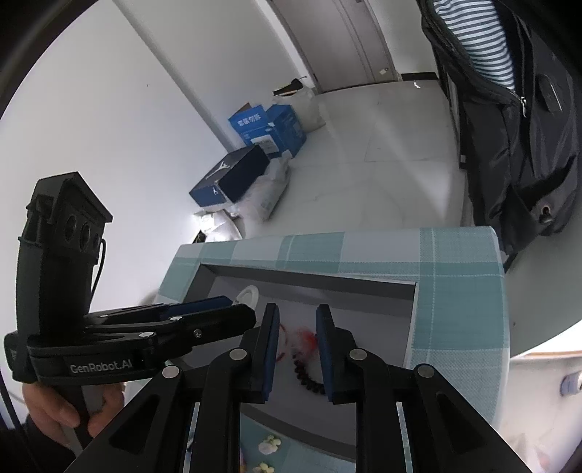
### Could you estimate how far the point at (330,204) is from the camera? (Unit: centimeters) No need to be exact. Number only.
90

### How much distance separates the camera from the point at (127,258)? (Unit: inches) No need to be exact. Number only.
31

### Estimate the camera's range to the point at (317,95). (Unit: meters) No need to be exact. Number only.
1.88

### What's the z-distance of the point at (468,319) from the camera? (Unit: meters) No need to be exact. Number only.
0.13

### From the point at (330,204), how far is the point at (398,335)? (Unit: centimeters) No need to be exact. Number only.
80

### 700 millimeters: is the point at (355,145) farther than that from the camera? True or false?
True

